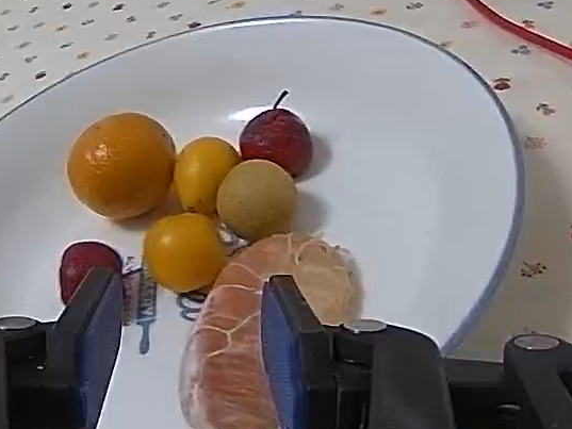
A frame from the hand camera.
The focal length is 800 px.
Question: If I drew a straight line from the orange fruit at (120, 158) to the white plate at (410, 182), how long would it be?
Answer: 3.8 inches.

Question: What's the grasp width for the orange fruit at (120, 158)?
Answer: 1.4 inches.

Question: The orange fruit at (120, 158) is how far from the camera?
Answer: 10.5 inches.

